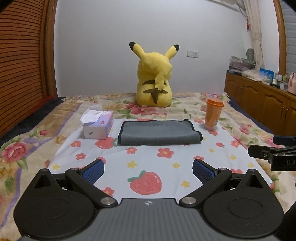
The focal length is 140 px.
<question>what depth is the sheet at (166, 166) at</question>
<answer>around 0.37 metres</answer>
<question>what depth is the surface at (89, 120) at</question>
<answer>around 0.47 metres</answer>
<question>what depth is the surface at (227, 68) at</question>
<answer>around 1.74 metres</answer>
